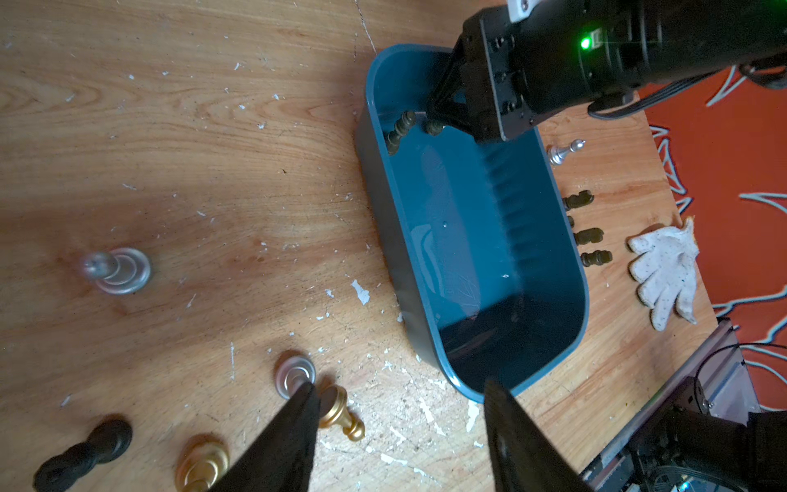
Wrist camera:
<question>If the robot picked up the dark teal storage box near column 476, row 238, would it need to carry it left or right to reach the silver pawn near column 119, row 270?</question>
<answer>left</answer>
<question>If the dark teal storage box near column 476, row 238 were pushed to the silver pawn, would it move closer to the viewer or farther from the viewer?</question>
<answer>closer</answer>
